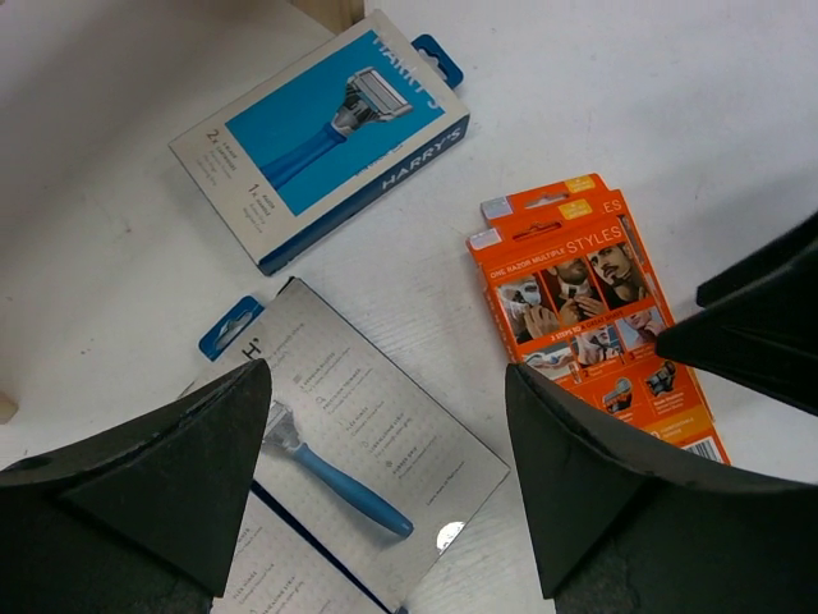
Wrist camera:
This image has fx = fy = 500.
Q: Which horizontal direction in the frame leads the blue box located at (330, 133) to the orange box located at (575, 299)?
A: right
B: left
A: A
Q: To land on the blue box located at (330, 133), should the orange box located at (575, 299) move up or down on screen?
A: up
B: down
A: A
